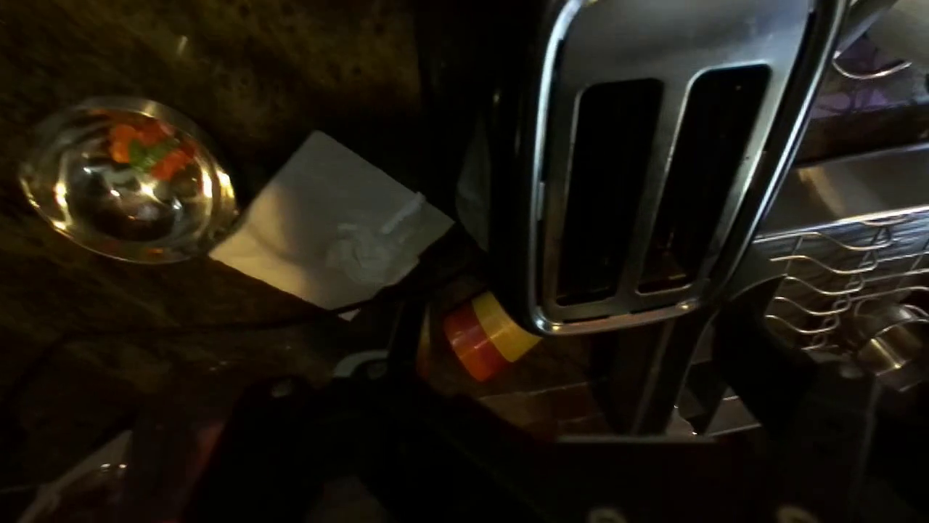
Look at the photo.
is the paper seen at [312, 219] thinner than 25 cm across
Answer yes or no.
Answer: Yes.
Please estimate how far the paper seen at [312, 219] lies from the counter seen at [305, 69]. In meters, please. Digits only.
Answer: 0.13
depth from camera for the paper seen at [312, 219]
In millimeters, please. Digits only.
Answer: 447
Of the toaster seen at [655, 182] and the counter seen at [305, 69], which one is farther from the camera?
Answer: counter
